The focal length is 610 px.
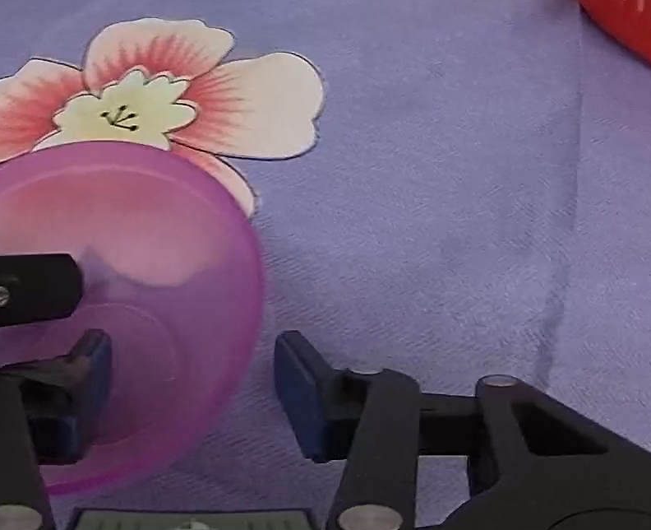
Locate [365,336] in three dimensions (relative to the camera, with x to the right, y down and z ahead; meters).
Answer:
(0.012, 0.021, 0.181)

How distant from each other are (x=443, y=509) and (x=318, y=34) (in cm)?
21.1

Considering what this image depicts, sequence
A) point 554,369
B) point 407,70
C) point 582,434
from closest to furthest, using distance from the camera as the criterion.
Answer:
1. point 582,434
2. point 554,369
3. point 407,70

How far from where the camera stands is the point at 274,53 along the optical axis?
0.259 meters

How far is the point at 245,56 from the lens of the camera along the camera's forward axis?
0.257 metres

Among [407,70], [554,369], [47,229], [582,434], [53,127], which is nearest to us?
[582,434]

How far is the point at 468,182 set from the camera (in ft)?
0.709

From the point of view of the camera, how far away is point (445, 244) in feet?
0.656

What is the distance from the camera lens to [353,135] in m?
0.229

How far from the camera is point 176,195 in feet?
0.443

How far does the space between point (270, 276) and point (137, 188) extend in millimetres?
65

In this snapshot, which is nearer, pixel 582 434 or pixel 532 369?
pixel 582 434

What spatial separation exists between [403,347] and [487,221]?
0.057m

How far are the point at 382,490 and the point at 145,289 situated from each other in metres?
0.090

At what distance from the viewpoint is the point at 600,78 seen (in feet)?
0.831

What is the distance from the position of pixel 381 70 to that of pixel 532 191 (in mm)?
85

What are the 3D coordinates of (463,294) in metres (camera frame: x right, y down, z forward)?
(0.043, 0.010, 0.189)

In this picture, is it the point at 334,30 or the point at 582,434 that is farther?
the point at 334,30

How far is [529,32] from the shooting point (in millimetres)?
272

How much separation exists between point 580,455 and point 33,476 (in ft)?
0.221

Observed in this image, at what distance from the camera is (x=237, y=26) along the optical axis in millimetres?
271

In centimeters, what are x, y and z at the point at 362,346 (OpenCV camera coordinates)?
(1.1, 2.4, 17.9)

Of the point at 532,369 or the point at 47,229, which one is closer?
the point at 47,229
